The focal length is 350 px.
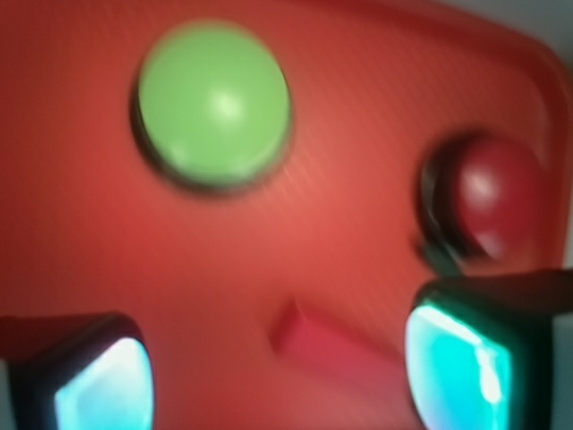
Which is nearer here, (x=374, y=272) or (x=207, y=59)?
(x=207, y=59)

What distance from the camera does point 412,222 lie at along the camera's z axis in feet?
0.746

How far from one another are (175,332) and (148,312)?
0.74 inches

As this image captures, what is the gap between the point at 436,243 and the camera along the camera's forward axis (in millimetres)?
222

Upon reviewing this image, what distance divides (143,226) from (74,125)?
0.212 ft

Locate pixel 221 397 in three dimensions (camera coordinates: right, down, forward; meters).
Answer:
(-0.038, 0.105, 0.199)

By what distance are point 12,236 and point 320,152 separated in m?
0.175

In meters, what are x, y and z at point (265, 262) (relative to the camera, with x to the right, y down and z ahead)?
(-0.012, 0.028, 0.204)

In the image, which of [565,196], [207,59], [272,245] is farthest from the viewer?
[565,196]

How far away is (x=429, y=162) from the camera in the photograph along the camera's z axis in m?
0.227

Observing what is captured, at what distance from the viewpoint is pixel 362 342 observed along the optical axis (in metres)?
0.211

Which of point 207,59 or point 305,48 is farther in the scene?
point 305,48

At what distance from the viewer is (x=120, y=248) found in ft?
0.607

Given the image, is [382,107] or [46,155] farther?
[382,107]

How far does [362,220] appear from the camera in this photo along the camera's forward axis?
0.718ft

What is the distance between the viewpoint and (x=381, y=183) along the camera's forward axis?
0.222 meters

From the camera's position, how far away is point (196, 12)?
193 millimetres

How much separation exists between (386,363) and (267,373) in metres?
0.071

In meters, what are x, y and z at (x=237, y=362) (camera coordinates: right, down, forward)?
(-0.028, 0.085, 0.201)

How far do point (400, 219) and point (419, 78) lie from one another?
0.095 metres

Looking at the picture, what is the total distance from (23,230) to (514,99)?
32.7cm

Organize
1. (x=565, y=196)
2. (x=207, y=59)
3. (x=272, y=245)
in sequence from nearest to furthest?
(x=207, y=59) < (x=272, y=245) < (x=565, y=196)

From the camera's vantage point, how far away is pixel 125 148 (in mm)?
185
